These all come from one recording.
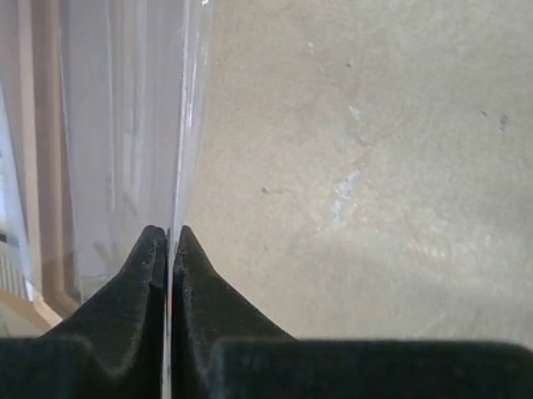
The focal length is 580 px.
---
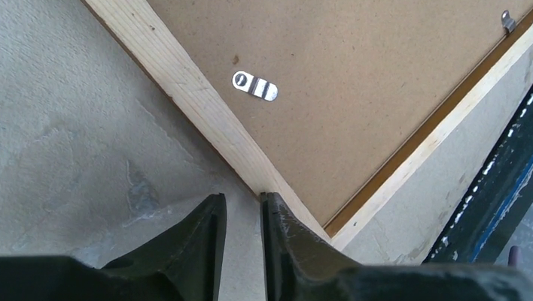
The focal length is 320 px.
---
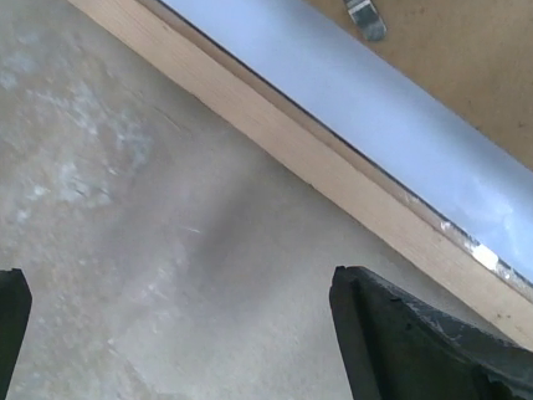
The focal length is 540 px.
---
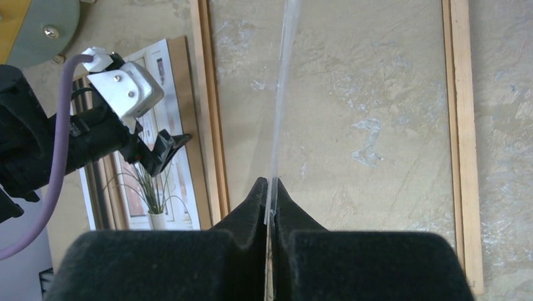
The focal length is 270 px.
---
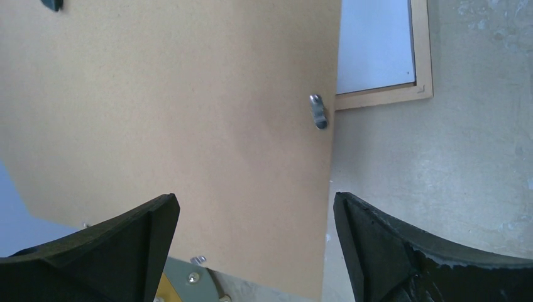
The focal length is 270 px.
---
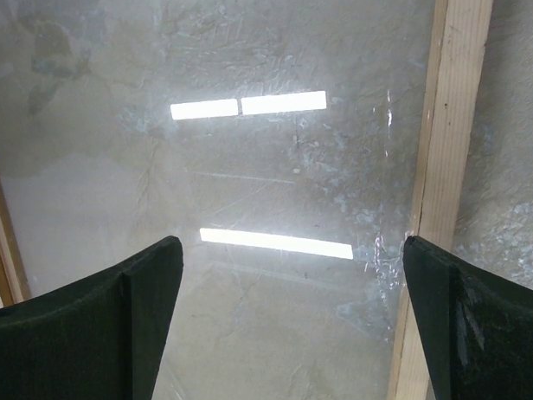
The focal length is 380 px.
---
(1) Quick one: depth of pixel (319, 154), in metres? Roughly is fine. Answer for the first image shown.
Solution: 0.21 m
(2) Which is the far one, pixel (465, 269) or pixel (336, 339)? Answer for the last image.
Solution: pixel (336, 339)
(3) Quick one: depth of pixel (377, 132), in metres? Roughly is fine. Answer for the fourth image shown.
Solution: 0.32 m
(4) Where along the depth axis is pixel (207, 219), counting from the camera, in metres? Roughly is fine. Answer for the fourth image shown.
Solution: 0.44 m
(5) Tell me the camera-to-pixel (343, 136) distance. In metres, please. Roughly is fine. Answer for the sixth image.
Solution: 0.18 m
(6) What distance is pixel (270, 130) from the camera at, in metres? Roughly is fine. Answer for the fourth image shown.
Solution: 0.38 m
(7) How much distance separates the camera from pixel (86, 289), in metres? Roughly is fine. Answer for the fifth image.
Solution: 0.08 m
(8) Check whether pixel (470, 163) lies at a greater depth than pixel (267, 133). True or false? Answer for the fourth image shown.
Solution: false
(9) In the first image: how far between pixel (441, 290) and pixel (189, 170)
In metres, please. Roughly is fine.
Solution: 0.12 m
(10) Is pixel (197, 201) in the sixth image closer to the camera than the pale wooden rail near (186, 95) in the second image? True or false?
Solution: false
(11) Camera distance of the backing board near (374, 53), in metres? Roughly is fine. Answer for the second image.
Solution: 0.17 m
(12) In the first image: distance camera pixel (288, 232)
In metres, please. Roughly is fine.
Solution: 0.23 m
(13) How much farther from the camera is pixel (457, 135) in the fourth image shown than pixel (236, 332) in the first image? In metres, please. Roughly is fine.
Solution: 0.21 m
